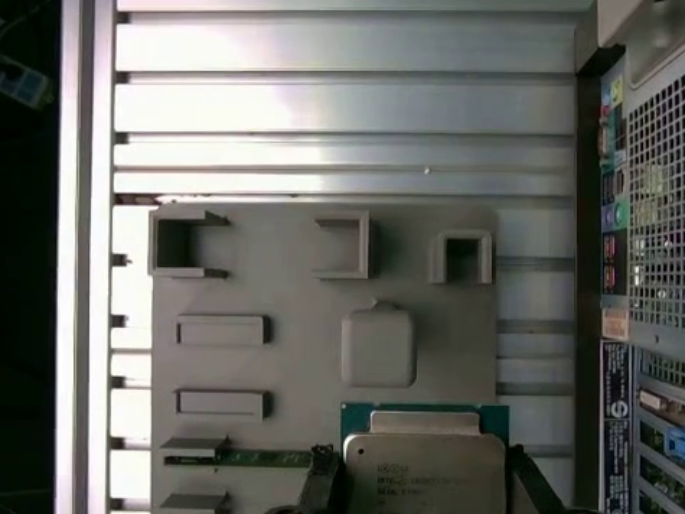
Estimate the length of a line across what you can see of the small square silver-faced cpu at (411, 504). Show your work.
Physical span ≈ 4.0 cm
Edges: (349, 504), (505, 504)
Apparent span = 505 − 349 = 156 px
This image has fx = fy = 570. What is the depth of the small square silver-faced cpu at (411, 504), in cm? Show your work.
Distance from the camera = focal length × physical span / apparent span = 570 × 4.0 / 156 = 14.6 cm
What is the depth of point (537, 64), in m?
0.363
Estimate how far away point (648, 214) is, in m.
0.285
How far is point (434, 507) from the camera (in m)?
0.147
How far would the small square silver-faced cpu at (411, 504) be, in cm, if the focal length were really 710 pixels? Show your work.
Distance from the camera = focal length × physical span / apparent span = 710 × 4.0 / 156 = 18.2 cm
